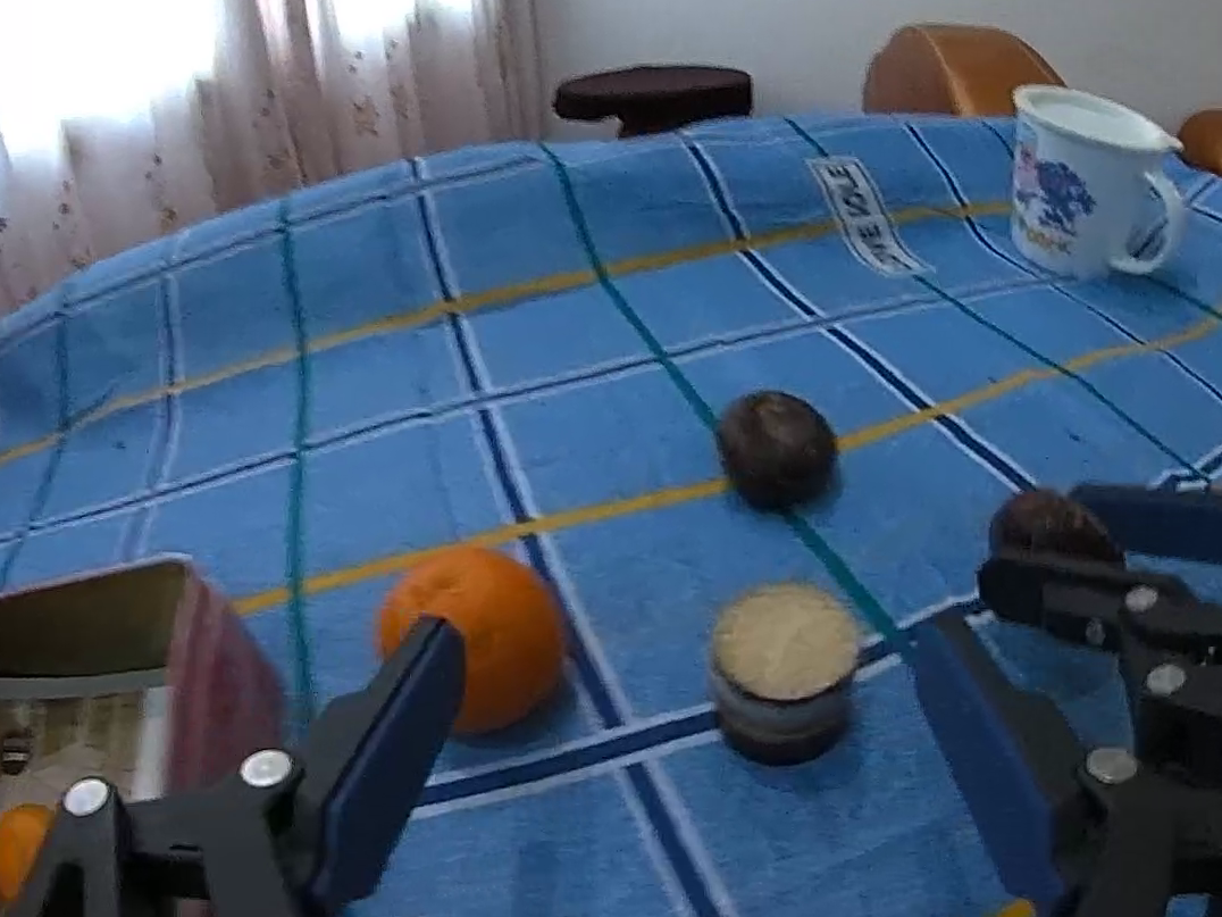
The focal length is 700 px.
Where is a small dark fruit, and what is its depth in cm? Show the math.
Position in the image: (775, 441)
Edges: (752, 393), (803, 503)
Apparent size = √((803 − 752)² + (503 − 393)²) = 121 px
True size ≈ 3.9 cm
Depth = focal length × true size ÷ apparent size = 700 × 3.9 ÷ 121 = 22.6 cm
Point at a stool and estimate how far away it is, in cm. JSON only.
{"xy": [654, 98], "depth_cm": 179.4}
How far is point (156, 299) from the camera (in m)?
0.288
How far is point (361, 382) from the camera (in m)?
0.281
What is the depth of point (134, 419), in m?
0.266
